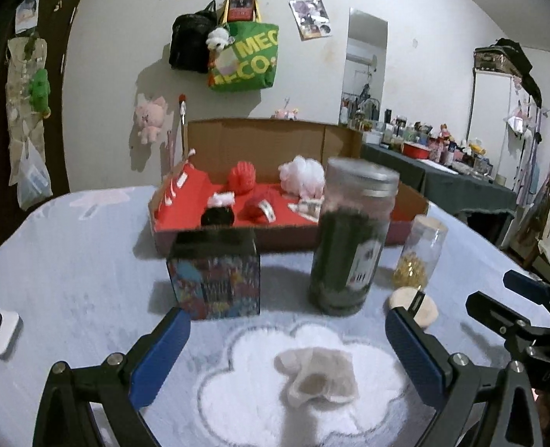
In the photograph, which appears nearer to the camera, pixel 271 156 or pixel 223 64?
pixel 271 156

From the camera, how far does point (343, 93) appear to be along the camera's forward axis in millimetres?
1250

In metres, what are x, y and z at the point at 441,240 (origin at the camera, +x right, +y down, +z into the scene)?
(0.166, 0.014, 0.196)

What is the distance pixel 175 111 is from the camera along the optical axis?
1124 millimetres

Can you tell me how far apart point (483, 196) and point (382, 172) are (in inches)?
53.26

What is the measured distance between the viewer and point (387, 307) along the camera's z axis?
0.202 meters

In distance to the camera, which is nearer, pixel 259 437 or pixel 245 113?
pixel 259 437

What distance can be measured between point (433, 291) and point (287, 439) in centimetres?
22.2

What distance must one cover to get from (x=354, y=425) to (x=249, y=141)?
1.545ft

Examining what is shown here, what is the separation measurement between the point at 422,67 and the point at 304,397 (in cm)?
196.0

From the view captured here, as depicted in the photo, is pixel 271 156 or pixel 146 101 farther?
pixel 146 101

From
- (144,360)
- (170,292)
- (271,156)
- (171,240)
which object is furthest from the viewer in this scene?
(271,156)

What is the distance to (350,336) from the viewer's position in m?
0.173

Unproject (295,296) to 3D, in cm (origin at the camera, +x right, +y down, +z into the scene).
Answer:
(1.9, 6.9, 21.6)

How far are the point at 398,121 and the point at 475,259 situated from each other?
1.137m

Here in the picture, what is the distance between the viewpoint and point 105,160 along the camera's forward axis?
1135 mm

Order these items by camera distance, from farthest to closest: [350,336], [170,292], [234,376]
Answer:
[170,292], [350,336], [234,376]

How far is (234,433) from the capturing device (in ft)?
0.327

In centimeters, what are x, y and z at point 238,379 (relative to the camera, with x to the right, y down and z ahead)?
(-2.6, 10.6, 13.6)

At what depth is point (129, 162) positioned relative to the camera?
1185 millimetres

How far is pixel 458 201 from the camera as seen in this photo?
909mm

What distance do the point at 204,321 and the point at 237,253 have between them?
7.0 centimetres

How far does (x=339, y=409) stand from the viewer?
115 mm
